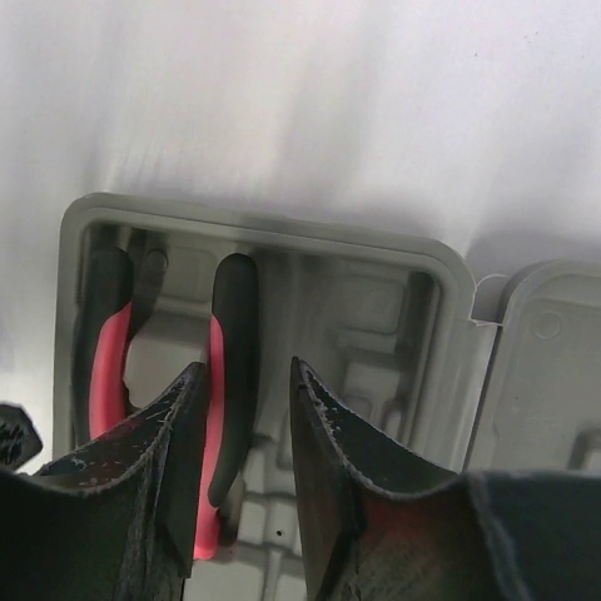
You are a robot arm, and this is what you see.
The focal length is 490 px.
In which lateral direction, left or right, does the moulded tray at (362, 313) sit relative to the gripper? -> To center on the moulded tray at (362, 313), the arm must translate right.
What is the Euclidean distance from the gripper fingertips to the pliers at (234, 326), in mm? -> Straight-line range from the fingertips to the pliers at (234, 326): 15mm.
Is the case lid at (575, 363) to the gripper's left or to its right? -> In this image, the case lid at (575, 363) sits on the gripper's right.
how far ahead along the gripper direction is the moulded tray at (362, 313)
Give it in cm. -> Projected onto the approach axis, the distance from the fingertips to the moulded tray at (362, 313) comes to 1.7cm.
